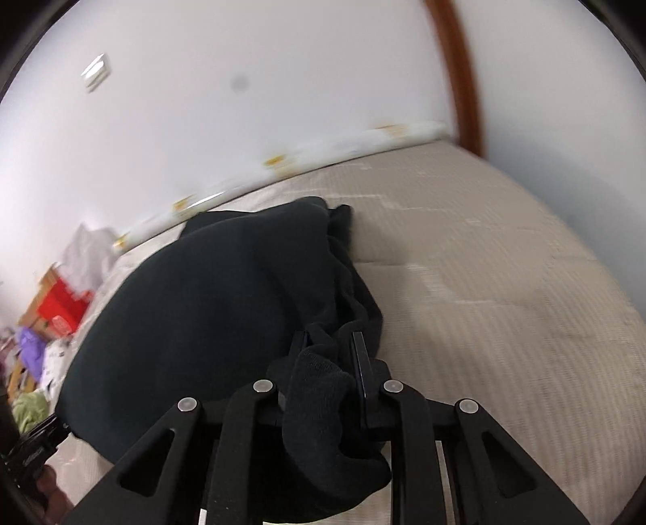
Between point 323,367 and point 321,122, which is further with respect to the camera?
point 321,122

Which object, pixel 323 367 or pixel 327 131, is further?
pixel 327 131

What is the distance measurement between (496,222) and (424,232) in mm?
90

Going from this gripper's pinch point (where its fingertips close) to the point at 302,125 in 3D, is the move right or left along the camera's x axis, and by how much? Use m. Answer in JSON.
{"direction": "left", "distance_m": 0.056}

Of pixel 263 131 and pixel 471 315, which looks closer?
pixel 471 315

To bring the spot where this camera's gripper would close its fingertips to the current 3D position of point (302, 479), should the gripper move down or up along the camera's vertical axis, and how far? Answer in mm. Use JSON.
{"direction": "down", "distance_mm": 21}

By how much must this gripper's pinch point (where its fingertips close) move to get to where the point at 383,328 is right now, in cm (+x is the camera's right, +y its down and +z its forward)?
(3.7, -0.2, 4.0)

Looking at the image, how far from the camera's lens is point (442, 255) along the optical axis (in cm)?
20.2

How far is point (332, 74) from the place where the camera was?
0.41 m

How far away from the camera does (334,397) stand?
7.4 centimetres

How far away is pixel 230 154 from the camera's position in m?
0.49

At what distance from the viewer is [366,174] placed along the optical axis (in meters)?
0.38

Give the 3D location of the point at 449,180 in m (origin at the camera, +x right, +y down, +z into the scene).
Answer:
(0.170, -0.137, 0.302)

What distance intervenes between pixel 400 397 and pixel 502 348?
115mm

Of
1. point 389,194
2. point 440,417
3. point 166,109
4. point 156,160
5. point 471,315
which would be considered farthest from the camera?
point 156,160

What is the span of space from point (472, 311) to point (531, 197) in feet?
0.74

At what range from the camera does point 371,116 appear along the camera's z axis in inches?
18.41

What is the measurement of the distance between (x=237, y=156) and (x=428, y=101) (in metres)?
0.46

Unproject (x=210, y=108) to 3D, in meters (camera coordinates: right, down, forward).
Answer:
(-0.262, -0.382, 0.421)

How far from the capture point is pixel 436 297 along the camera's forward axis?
17.5 cm

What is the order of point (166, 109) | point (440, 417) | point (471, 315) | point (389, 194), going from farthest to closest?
point (166, 109) → point (389, 194) → point (471, 315) → point (440, 417)

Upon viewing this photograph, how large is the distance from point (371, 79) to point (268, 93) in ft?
0.74

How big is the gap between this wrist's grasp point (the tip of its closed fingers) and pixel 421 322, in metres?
0.07

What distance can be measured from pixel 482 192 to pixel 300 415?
327 mm

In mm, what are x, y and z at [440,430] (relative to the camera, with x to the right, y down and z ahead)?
(36, 48, 63)

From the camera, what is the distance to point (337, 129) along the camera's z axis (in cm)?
48.3

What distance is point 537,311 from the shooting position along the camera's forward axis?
5.64 inches
